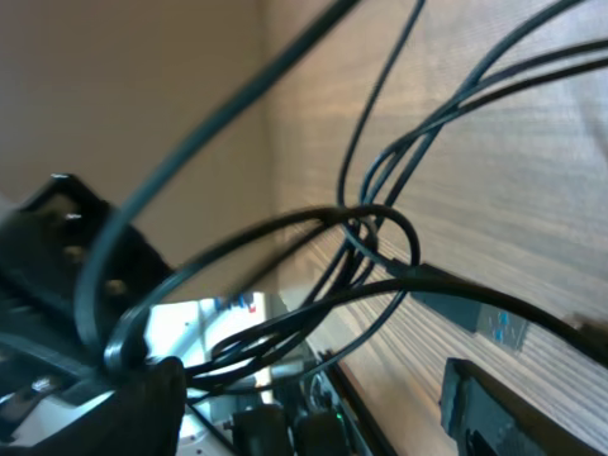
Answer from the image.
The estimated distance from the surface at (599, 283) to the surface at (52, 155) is 0.892 meters.
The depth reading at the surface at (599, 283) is 0.185 meters.
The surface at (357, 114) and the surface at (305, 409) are 0.405 meters apart.
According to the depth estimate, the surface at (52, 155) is 0.803 meters from the camera.
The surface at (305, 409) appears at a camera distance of 0.577 meters.
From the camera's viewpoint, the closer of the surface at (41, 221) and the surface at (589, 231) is the surface at (41, 221).
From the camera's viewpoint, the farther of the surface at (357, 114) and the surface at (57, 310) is the surface at (357, 114).
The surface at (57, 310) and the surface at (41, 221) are 0.040 meters apart.
